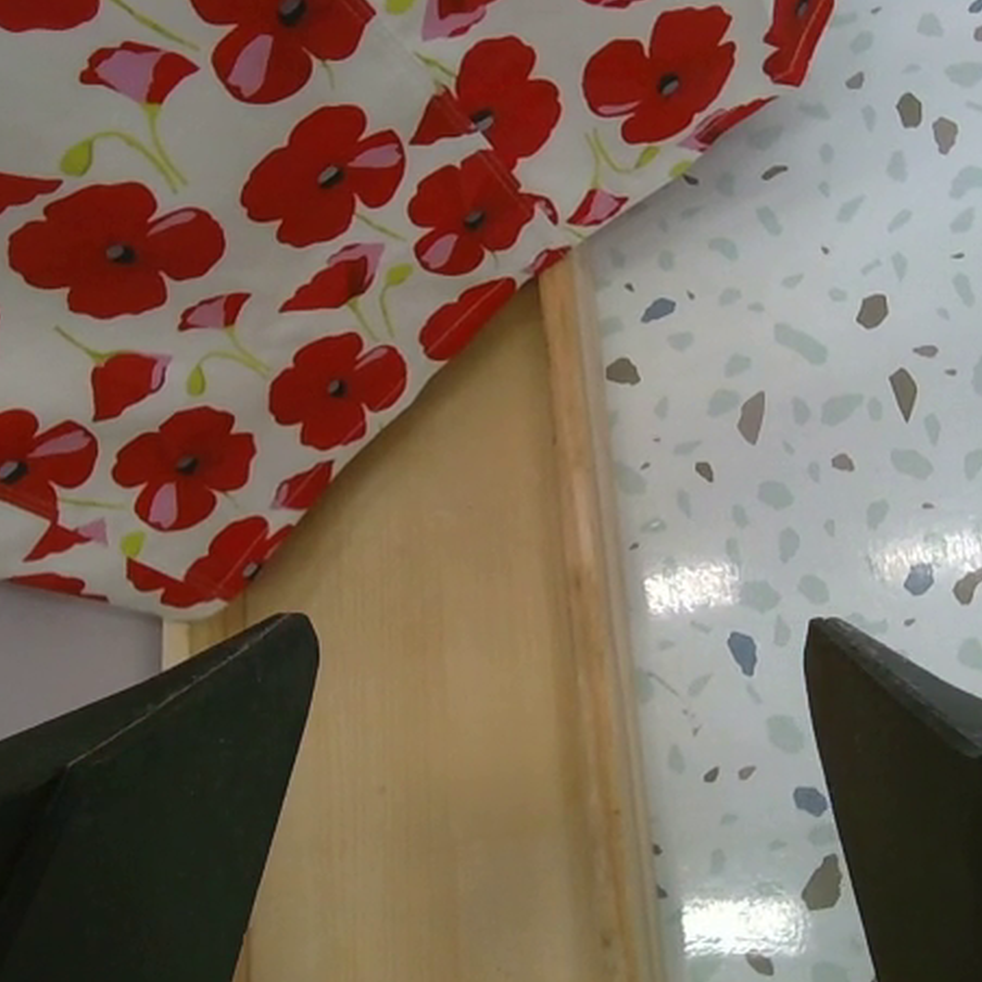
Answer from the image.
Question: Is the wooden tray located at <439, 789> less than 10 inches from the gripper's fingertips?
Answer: no

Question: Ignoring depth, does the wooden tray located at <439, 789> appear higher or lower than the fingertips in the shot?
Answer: lower

